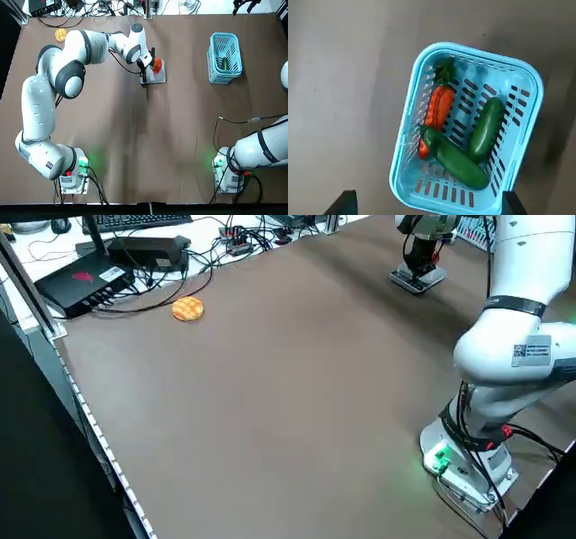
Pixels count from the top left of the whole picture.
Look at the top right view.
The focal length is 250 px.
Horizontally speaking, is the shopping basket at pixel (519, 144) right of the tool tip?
Yep
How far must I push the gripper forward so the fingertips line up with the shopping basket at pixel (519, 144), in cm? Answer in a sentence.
Projected onto the approach axis, the distance from the fingertips to the shopping basket at pixel (519, 144) comes to 22.9 cm.
